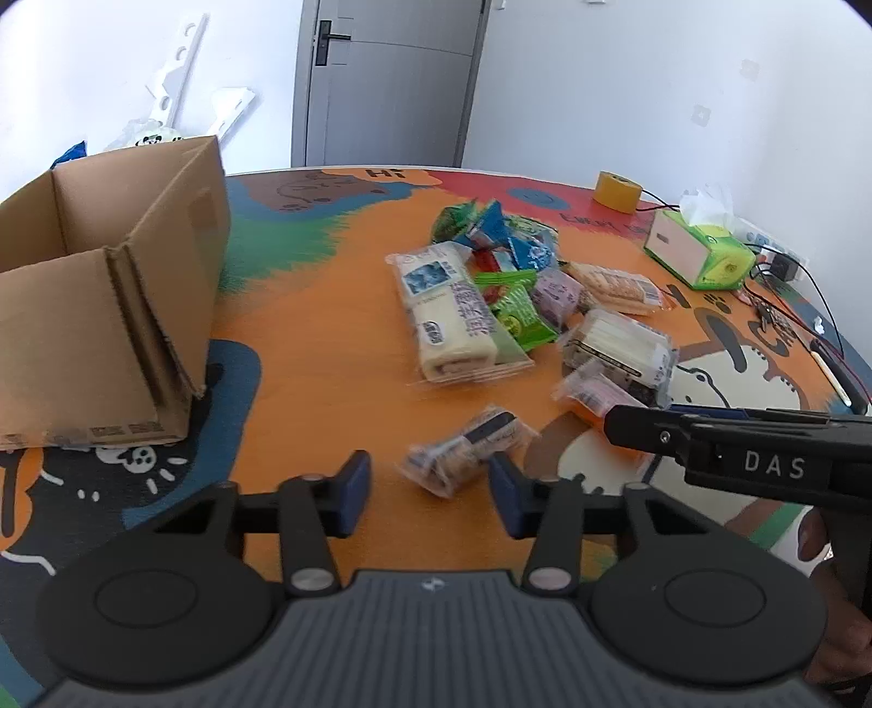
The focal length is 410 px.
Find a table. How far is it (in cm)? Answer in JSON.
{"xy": [327, 338], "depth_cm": 23.7}
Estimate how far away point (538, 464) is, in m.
0.188
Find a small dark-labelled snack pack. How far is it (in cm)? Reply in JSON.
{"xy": [469, 450], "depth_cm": 16.1}
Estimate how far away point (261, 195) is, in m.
0.421
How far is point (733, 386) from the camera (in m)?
0.265
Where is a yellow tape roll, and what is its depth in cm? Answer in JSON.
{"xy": [616, 191], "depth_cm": 58.1}
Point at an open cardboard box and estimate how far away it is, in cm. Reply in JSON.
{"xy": [104, 305], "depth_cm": 10.1}
